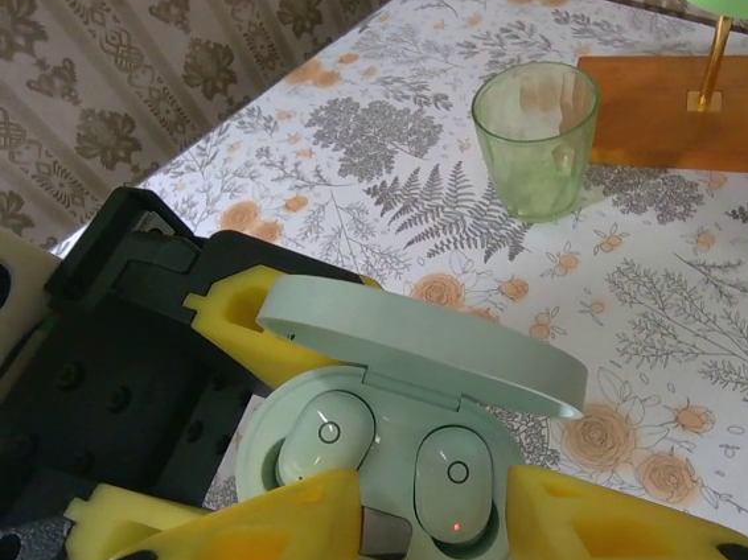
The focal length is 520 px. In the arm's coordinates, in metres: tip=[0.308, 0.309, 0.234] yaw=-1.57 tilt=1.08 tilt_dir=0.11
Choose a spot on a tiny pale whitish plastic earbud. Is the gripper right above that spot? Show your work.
Tiny pale whitish plastic earbud: at (333, 433)
Where the gripper would land: (438, 499)
Gap right in the picture: about -0.018 m
Gap up in the picture: about 0.010 m
Picture right, in the arm's axes = (cos(yaw), sin(yaw)) = (cos(-1.57), sin(-1.57)) = (0.001, -1.000)
Picture up, in the arm's axes = (-sin(yaw), cos(yaw)) = (1.000, 0.001)
Move = gap right * picture right + gap up * picture up = -0.018 * (0.001, -1.000) + 0.010 * (1.000, 0.001) = (0.010, 0.018) m
New position = tip + move = (0.308, 0.309) + (0.010, 0.018) = (0.318, 0.327) m
Distance to move = sqrt(0.010^2 + 0.018^2) = 0.021 m
Lined up (within 0.02 m)? 0.021 >= 0.02, so no
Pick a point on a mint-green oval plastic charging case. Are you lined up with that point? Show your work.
Mint-green oval plastic charging case: at (432, 362)
Where the gripper would land: (438, 499)
Gap right in the picture: about 0.005 m
Gap up in the picture: about 0.013 m
Picture right, in the arm's axes = (cos(yaw), sin(yaw)) = (cos(-1.57), sin(-1.57)) = (0.001, -1.000)
Picture up, in the arm's axes = (-sin(yaw), cos(yaw)) = (1.000, 0.001)
Move = gap right * picture right + gap up * picture up = 0.005 * (0.001, -1.000) + 0.013 * (1.000, 0.001) = (0.013, -0.005) m
New position = tip + move = (0.308, 0.309) + (0.013, -0.005) = (0.321, 0.304) m
Distance to move = sqrt(0.013^2 + (-0.005)^2) = 0.014 m
Lined up (within 0.02 m)? 0.014 < 0.02, so yes
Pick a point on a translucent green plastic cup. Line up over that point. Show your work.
Translucent green plastic cup: at (533, 110)
Where the gripper would land: (438, 499)
Gap right in the picture: about 0.052 m
Gap up in the picture: about 0.305 m
Picture right, in the arm's axes = (cos(yaw), sin(yaw)) = (cos(-1.57), sin(-1.57)) = (0.001, -1.000)
Picture up, in the arm's axes = (-sin(yaw), cos(yaw)) = (1.000, 0.001)
Move = gap right * picture right + gap up * picture up = 0.052 * (0.001, -1.000) + 0.305 * (1.000, 0.001) = (0.305, -0.052) m
New position = tip + move = (0.308, 0.309) + (0.305, -0.052) = (0.613, 0.257) m
Distance to move = sqrt(0.305^2 + (-0.052)^2) = 0.309 m
Lined up before the move (within 0.02 m)? 0.309 >= 0.02, so no
